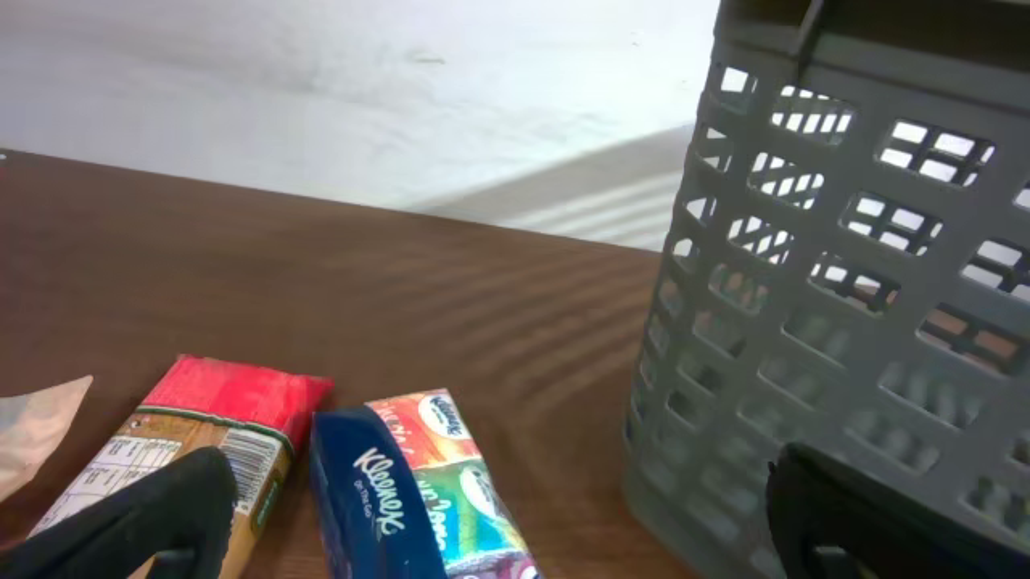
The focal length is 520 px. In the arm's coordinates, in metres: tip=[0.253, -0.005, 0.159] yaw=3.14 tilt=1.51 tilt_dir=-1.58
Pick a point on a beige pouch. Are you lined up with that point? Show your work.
Beige pouch: pixel (37, 412)
Where the gripper would land if it went straight down: below the image
Error right in the image ~ -0.211 m
Error up in the image ~ 0.128 m
Image right, in the arm's axes = (cos(yaw), sin(yaw)) = (cos(3.14), sin(3.14)) = (-1.000, 0.002)
Image up, in the arm's axes = (-sin(yaw), cos(yaw)) = (-0.002, -1.000)
Move = error right * image right + error up * image up = -0.211 * (-1.000, 0.002) + 0.128 * (-0.002, -1.000) = (0.211, -0.128) m
New position = tip + move = (0.253, -0.005) + (0.211, -0.128) = (0.464, -0.133) m
Length of the move = sqrt(0.211**2 + (-0.128)**2) = 0.247 m
Lined up (within 0.02 m)? 0.247 >= 0.02, so no
